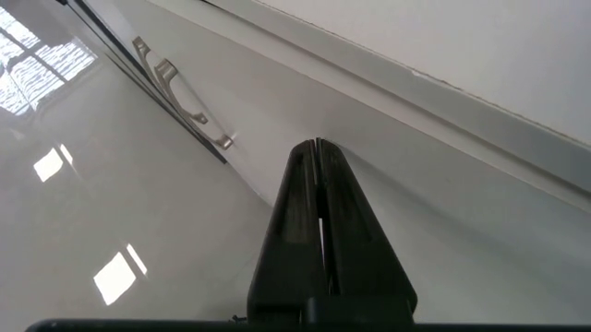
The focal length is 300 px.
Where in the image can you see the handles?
(180,90)

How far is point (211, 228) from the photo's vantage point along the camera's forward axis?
3.106 feet
